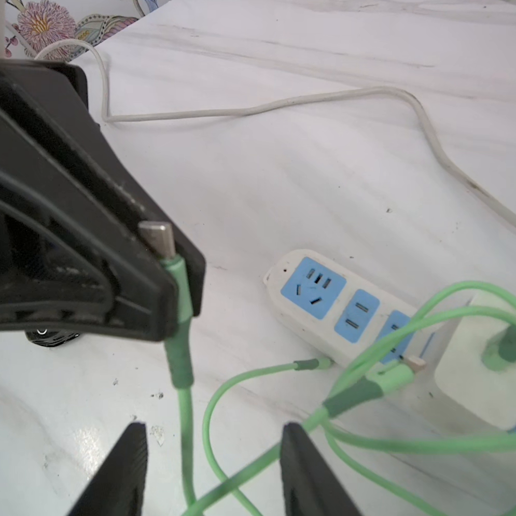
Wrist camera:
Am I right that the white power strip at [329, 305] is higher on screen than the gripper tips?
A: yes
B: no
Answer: A
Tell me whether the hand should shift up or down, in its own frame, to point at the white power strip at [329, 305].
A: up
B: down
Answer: B
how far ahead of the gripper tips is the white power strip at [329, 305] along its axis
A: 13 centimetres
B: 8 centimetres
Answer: A
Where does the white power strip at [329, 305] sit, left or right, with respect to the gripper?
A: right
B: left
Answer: A
